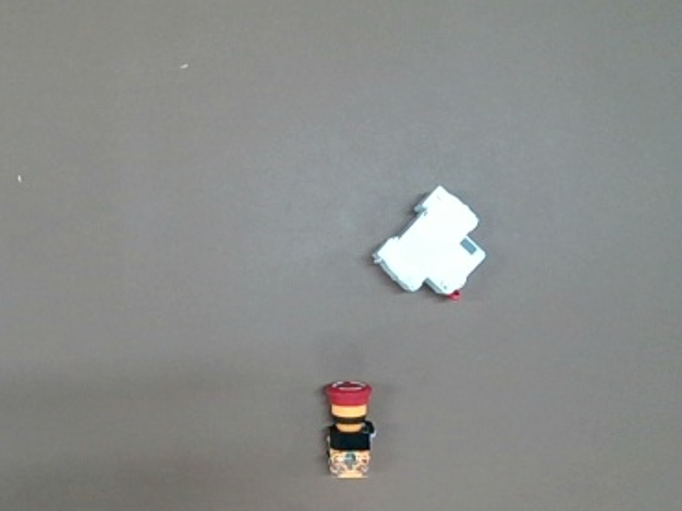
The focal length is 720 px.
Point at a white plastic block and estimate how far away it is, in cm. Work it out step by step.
Position in the image: (435, 251)
Edges: (403, 287), (471, 210)
Apparent span = √((471 − 403)² + (287 − 210)²) = 103 px
True span ≈ 8.1 cm
Depth = focal length × true span / apparent span = 720 × 8.1 / 103 = 56.6 cm
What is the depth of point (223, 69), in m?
0.590
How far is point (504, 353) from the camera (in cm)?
61.2
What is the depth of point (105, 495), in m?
0.632
